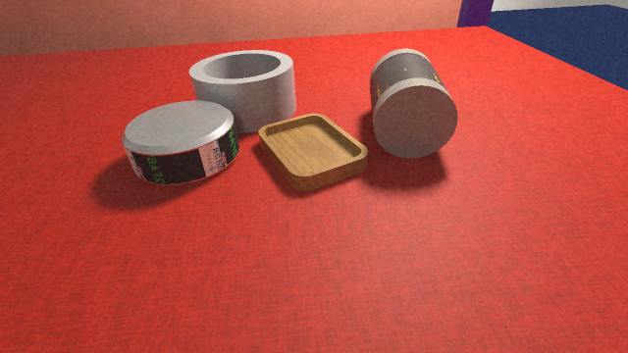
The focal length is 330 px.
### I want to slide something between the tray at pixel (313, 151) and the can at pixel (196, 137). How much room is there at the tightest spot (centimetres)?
1.8

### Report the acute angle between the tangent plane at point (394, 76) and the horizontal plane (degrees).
29

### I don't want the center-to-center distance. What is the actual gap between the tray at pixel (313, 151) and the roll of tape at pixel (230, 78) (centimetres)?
1.5

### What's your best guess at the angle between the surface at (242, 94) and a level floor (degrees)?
90

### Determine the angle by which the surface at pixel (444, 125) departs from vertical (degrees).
0

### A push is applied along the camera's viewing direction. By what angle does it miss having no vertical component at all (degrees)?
37

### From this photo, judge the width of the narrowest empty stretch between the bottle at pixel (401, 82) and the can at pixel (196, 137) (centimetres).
11.0

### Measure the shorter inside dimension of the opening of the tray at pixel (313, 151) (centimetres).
5.6

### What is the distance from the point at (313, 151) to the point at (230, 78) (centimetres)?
15.6

